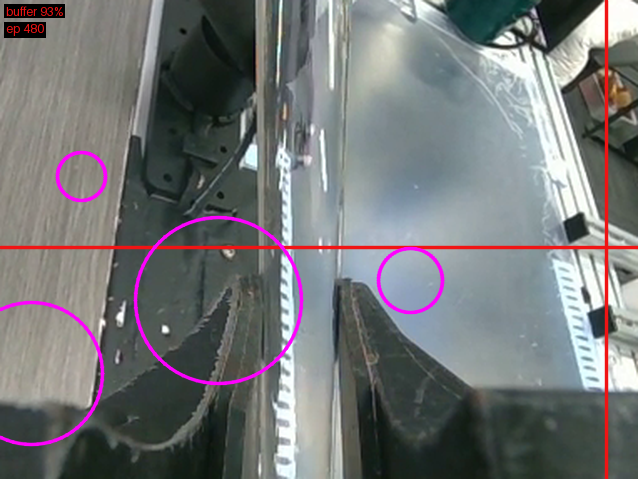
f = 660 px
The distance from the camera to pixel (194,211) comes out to 444 millimeters.
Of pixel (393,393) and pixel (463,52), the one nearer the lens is pixel (393,393).
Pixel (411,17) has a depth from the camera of 760 millimeters.
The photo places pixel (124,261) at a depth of 403 millimeters.
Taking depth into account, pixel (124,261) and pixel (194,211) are 63 millimeters apart.
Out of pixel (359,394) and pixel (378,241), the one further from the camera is pixel (378,241).
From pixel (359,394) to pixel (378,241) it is 474 millimeters.
